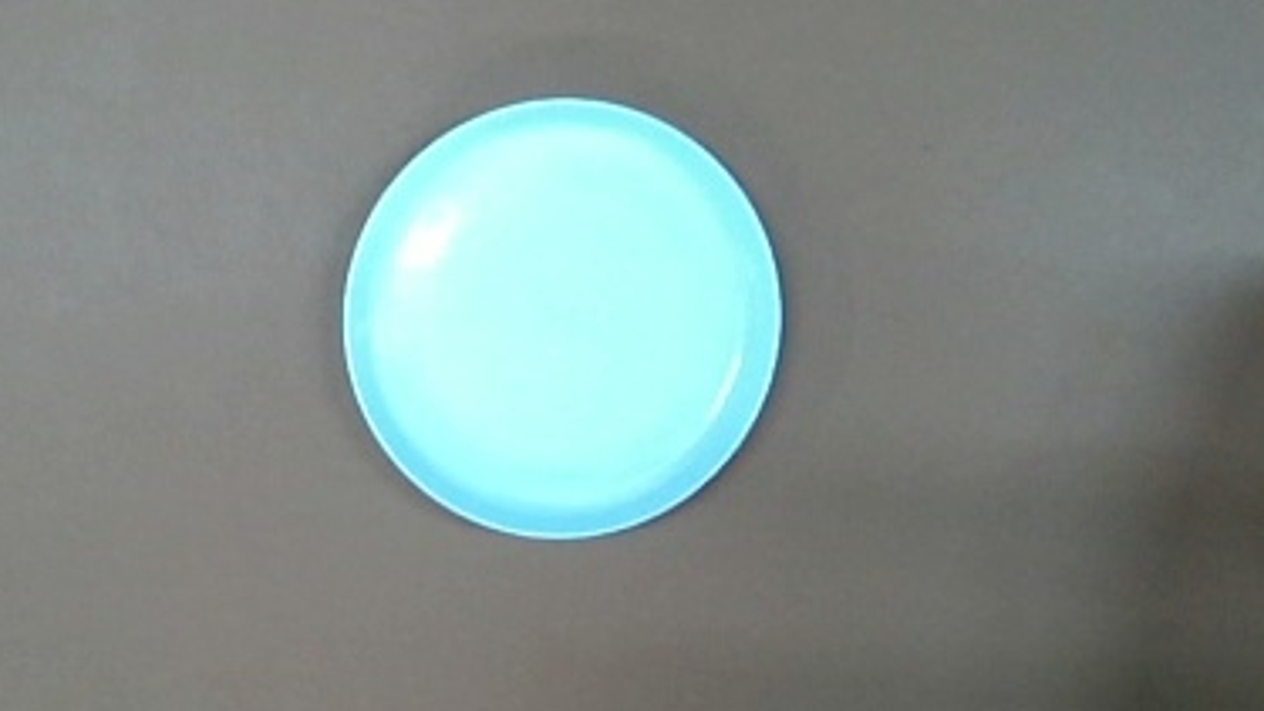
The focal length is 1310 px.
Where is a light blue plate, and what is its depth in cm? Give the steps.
Pixel: (564, 281)
Opposite edges: (345, 320), (780, 320)
Apparent size = 780 - 345 = 435 px
Actual size ≈ 18.5 cm
Distance from the camera = focal length · actual size / apparent size = 1310 · 18.5 / 435 = 55.7 cm
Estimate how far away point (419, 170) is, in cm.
55.3
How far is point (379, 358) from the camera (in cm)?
57.4
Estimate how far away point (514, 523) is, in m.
0.58
